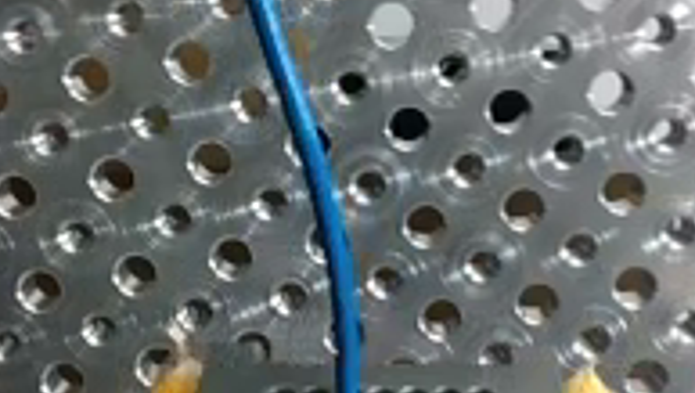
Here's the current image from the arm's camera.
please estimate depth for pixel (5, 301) 223 mm
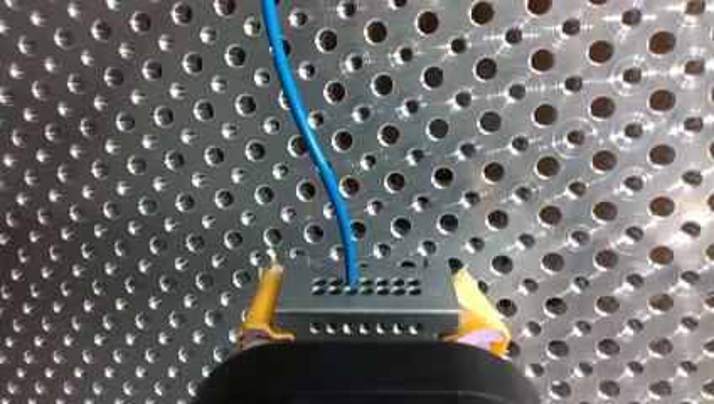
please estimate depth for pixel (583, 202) 200 mm
